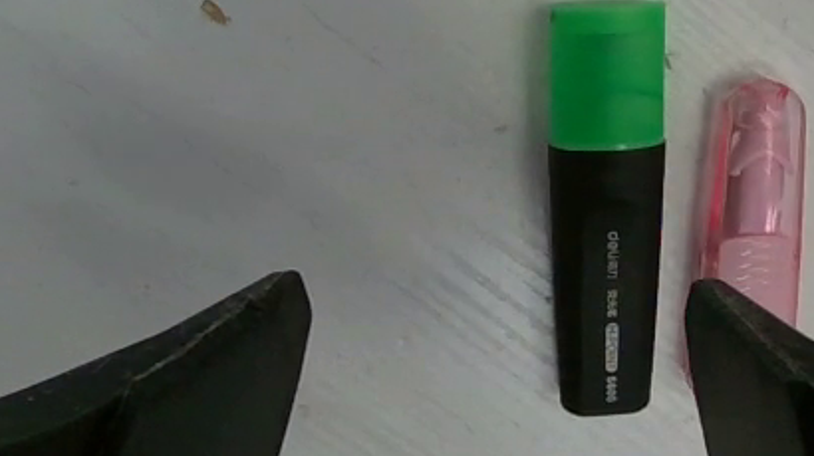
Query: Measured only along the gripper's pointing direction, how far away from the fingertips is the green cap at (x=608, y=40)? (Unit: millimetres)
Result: Approx. 53 mm.
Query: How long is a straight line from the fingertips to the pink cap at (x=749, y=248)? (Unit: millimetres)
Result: It's 72 mm.
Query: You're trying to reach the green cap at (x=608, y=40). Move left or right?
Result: My answer: right.
